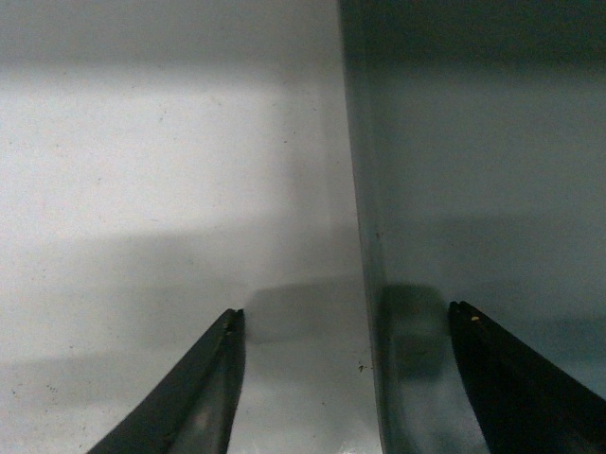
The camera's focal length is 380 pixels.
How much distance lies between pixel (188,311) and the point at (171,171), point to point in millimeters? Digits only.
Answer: 41
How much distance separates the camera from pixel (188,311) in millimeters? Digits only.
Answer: 107
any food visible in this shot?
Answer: No, there's no food in view.
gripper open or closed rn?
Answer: Open, fingers apart
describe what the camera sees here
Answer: A close view of a smooth surface, pale on the left and darker grey-green on the right with a roughly vertical edge between them, plus dark gripper fingers at the bottom.
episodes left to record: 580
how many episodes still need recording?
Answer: 580 episodes
